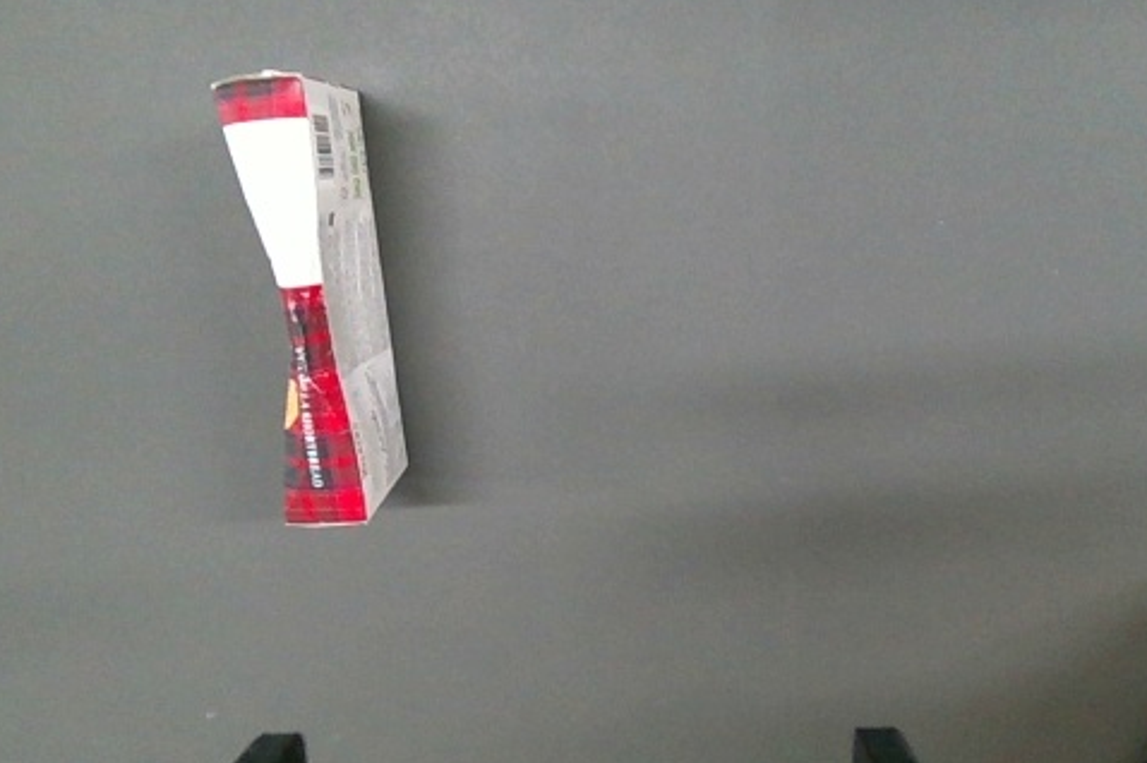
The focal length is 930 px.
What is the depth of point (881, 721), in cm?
60.8
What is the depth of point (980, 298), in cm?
53.1
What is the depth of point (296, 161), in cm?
41.0
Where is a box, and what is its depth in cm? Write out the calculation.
Location: (291, 123)
Edges: (282, 73), (359, 522)
Size in the image = sqrt((359 - 282)**2 + (522 - 73)**2) = 456 px
Physical size ~ 20.9 cm
Depth = focal length * physical size / size in the image = 930 * 20.9 / 456 = 42.6 cm
